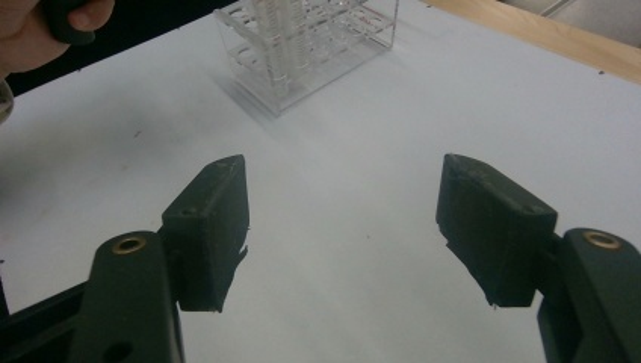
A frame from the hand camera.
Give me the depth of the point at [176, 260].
around 2.8 in
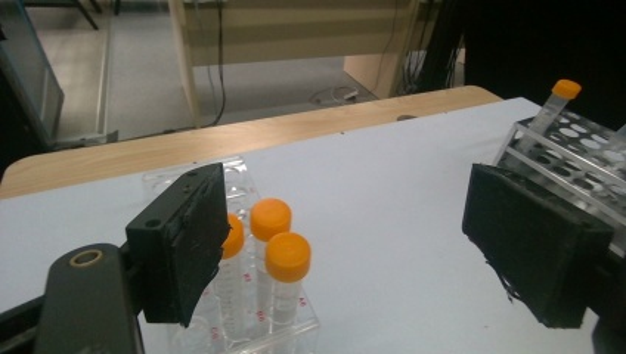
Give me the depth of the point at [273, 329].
around 6.5 in
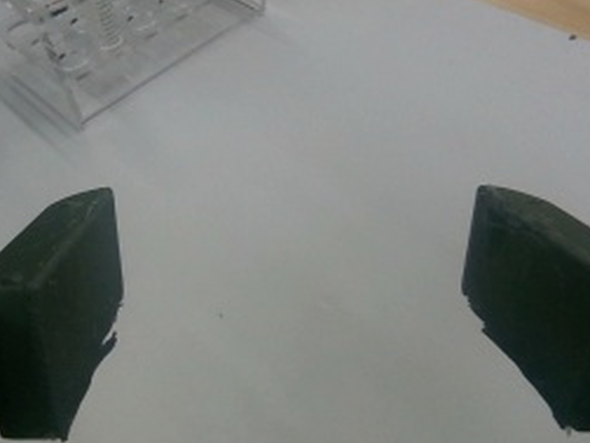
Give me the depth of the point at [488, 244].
around 3.8 in
